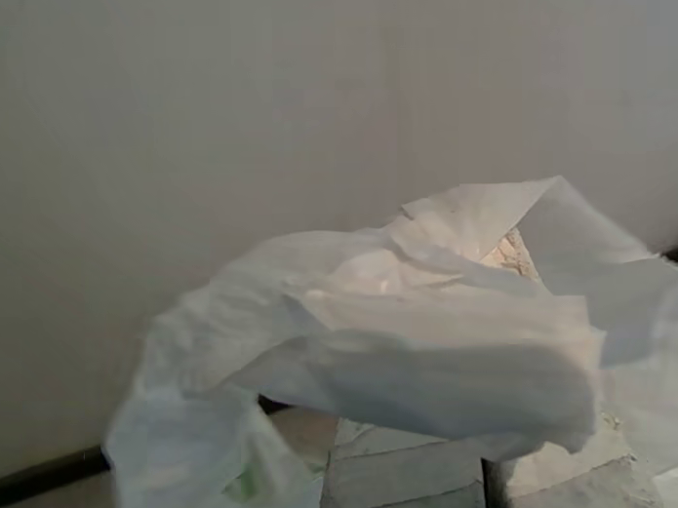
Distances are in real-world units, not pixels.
The estimated distance from the spot at <414, 180> to the spot at <82, 365> is 456mm.
Of the spot at <177, 217> and the spot at <59, 32>, the one nearer the lens is the spot at <59, 32>.
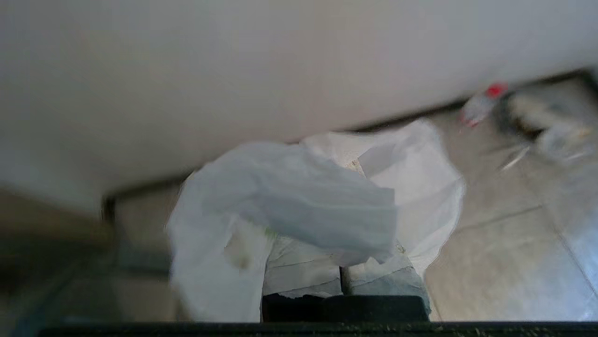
The estimated distance from the spot at <537, 23> to the spot at <123, 259> is 1240mm.
Of the spot at <289, 123> and the spot at <112, 44>, the one nearer the lens is the spot at <112, 44>.
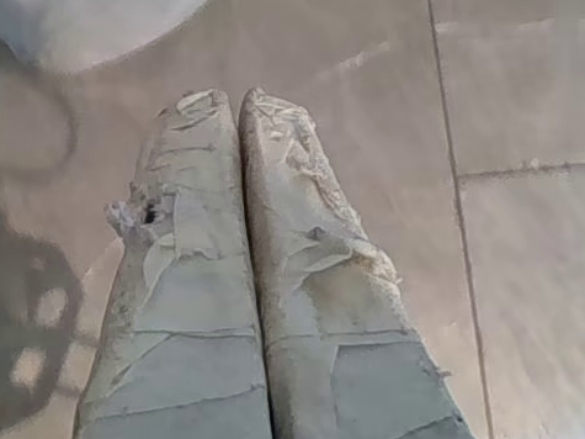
The estimated distance from the spot at <32, 101> to the spot at <450, 47> is 404mm.
